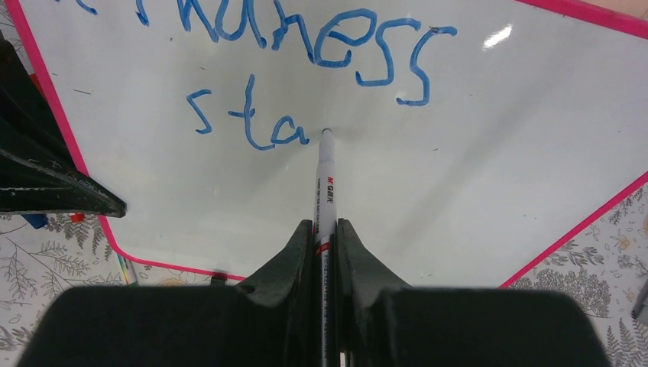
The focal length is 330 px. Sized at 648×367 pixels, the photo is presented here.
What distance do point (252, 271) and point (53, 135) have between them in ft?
0.593

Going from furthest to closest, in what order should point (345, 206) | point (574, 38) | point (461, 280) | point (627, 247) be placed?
point (627, 247)
point (461, 280)
point (345, 206)
point (574, 38)

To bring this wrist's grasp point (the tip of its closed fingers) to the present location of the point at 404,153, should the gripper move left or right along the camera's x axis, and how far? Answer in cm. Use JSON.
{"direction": "right", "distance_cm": 4.7}

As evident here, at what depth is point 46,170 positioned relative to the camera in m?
0.210

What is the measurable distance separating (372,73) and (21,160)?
0.217 metres

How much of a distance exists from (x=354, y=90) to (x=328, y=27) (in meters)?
0.034

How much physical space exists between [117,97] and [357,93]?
0.429 ft

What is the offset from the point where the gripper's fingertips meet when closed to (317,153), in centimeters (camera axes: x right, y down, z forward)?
(-0.5, -3.9, 5.1)

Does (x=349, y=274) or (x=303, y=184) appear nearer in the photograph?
(x=349, y=274)

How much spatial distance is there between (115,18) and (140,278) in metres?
0.259

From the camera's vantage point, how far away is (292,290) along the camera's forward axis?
0.075 meters

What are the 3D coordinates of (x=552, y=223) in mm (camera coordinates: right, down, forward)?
(160, 26, 232)

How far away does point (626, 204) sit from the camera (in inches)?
15.61

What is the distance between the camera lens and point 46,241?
31.2 cm

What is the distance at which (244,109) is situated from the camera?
18.1 centimetres

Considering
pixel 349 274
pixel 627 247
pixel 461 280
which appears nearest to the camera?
pixel 349 274

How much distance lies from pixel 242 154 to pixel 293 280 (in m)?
0.137

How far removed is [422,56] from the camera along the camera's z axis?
155 millimetres

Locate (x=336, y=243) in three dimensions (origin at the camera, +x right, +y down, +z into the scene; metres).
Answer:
(0.003, 0.020, 0.120)

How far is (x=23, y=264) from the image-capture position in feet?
1.019

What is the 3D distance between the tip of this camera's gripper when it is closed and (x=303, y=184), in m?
0.074

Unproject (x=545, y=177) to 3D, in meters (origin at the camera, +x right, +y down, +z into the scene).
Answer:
(0.135, -0.006, 0.202)

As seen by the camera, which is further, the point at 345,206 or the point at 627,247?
the point at 627,247

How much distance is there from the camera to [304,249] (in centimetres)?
10.8

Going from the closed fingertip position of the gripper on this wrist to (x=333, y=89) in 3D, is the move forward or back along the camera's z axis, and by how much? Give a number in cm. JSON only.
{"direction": "forward", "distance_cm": 2.0}

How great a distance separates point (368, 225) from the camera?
245 mm
